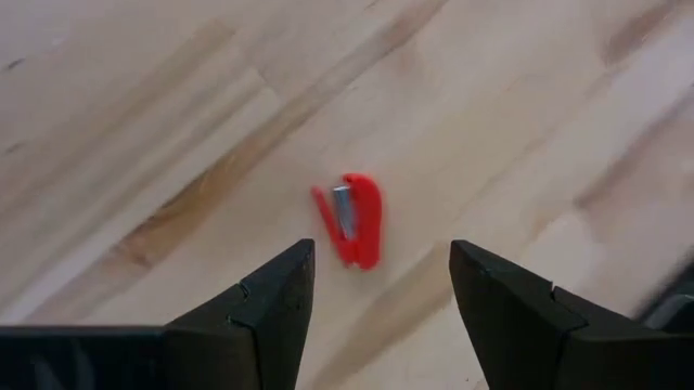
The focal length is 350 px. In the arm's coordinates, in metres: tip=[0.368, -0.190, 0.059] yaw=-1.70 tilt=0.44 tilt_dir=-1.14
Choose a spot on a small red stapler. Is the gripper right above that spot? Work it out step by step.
Small red stapler: pixel (352, 222)
Going straight down, the gripper lands at: (344, 237)
Offset right in the image ~ 0.003 m
Offset up in the image ~ 0.005 m
Image right, in the arm's axes = (cos(yaw), sin(yaw)) = (cos(-1.70), sin(-1.70)) = (-0.129, -0.992)
Image up, in the arm's axes = (-sin(yaw), cos(yaw)) = (0.992, -0.129)
Move = offset right * image right + offset up * image up = 0.003 * (-0.129, -0.992) + 0.005 * (0.992, -0.129) = (0.005, -0.004) m
Goal = tip + move = (0.368, -0.190) + (0.005, -0.004) = (0.373, -0.194) m
Length of the move = sqrt(0.005**2 + (-0.004)**2) = 0.006 m
Lined up (within 0.02 m)? 0.006 < 0.02, so yes
